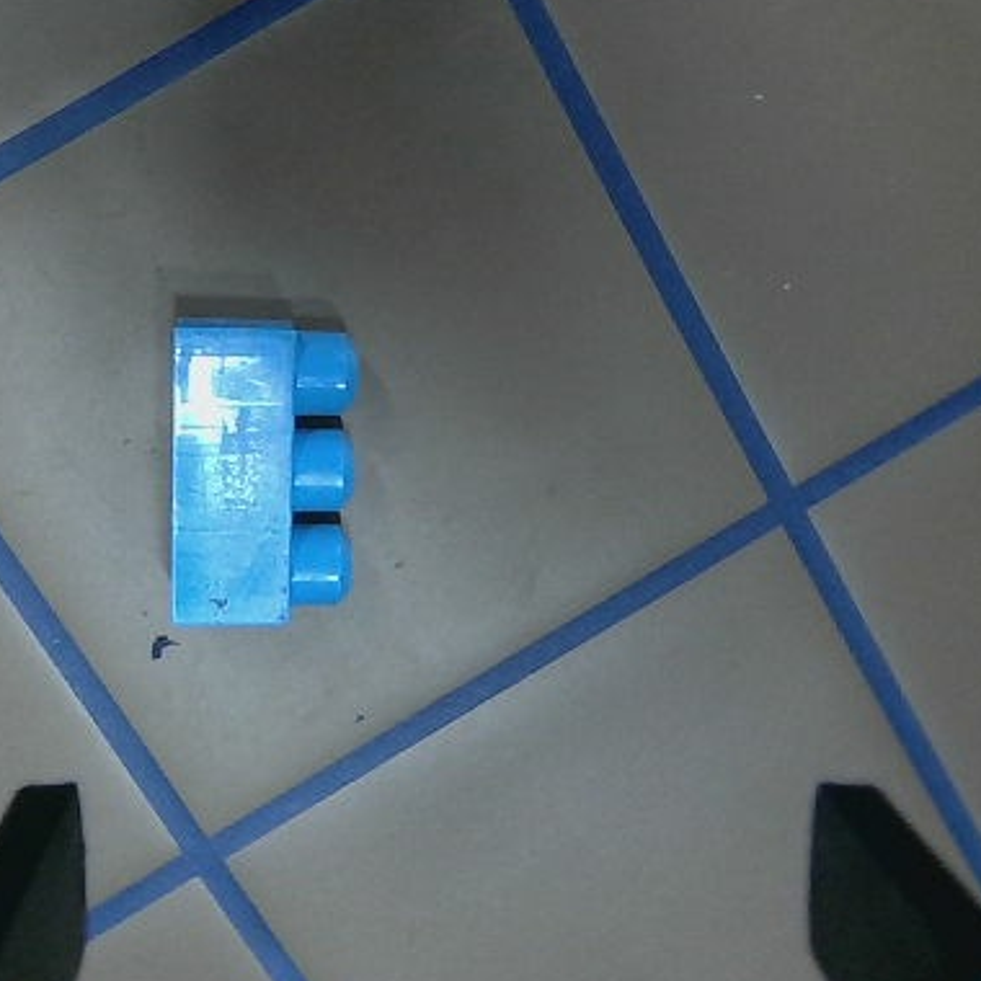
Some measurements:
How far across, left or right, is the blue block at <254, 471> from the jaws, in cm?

It's 4.7 centimetres left.

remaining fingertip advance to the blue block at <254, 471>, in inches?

Approximately 8.3 inches.

